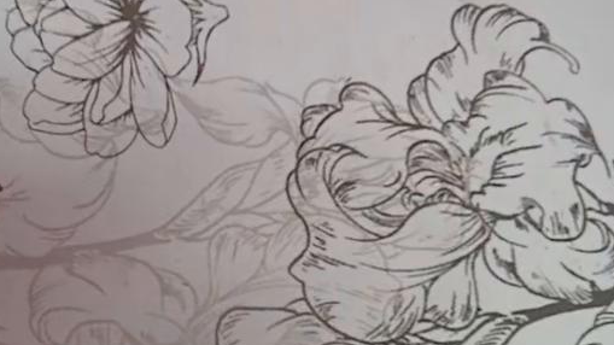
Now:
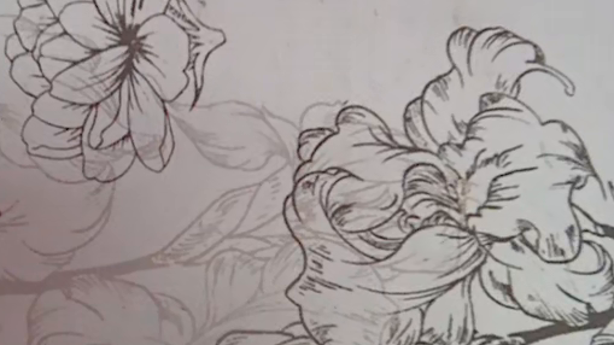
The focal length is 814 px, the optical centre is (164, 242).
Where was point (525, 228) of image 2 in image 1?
[529, 206]
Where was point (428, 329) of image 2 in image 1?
[432, 307]
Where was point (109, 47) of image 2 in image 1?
[111, 22]
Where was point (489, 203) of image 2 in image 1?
[493, 180]
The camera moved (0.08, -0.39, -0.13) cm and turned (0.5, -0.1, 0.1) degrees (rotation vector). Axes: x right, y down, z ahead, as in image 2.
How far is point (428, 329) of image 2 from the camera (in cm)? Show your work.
Match in image 1: (432, 307)
Lens distortion: small
Corrected for the turn = (432, 307) rotated by (-0.5, 0.1, -0.1) degrees = (434, 314)
Shift in y = 314 - 329 = -15 px
Pixels from centre = 314 - 242 = 72 px
Depth = (focal length × move down - pixels from centre × move ahead) / shift = (814 × (-0.39) - 72 × (-0.13)) / (-15) = (-317.46 - (-9.36)) / (-15) = -308.1 / (-15) = 20.5 cm
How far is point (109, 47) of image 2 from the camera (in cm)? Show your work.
Match in image 1: (111, 22)
Lens distortion: small, but non-square pixels can throw off triangulation
Depth ≈ 21.1 cm
